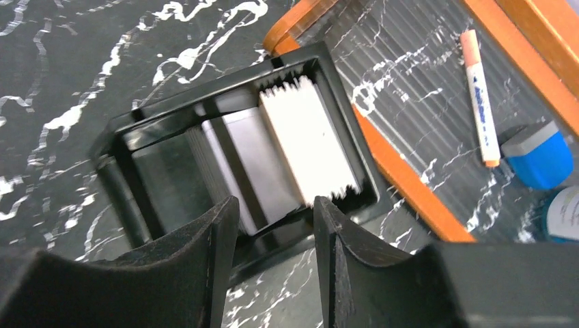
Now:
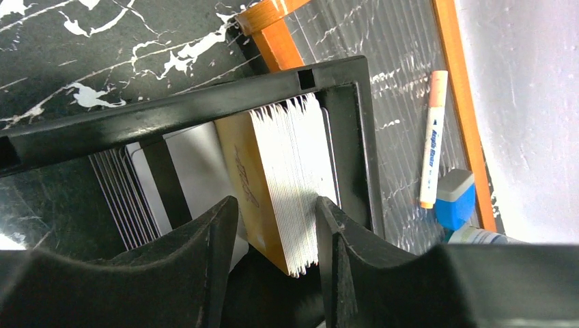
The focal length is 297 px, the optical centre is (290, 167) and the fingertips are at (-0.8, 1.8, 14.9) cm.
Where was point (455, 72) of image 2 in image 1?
[494, 28]
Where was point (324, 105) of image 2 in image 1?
[316, 82]
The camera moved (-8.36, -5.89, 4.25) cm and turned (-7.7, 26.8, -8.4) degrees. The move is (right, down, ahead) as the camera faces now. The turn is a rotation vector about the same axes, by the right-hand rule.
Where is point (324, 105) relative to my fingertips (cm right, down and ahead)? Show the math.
Match in image 1: (316, 82)
Lens distortion: small
Without the rotation = (316, 82) rotated by (7.7, -26.8, 8.4) degrees = (187, 24)
Disparity in x = 187 - 324 = -137 px
Pixels from centre = 187 - 290 = -103 px
Depth = (focal length * move right - pixels from centre * move ahead) / disparity = (297 * (-8.36) - (-103) * 4.25) / (-137) = (-2482.92 - (-437.75)) / (-137) = -2045.17 / (-137) = 14.9 cm
Right of the camera = (x - centre x) * depth / focal length = (324 - 290) * 14.9 / 297 = 1.7 cm
Down from the camera = (y - centre y) * depth / focal length = (105 - 167) * 14.9 / 297 = -3.1 cm
From the fingertips = (right, down, depth) - fingertips = (1.7, -3.1, 14.9) - (-0.8, 1.8, 14.9) = (2.5, -4.9, 0.0) cm
Is that point where the fingertips would close? no
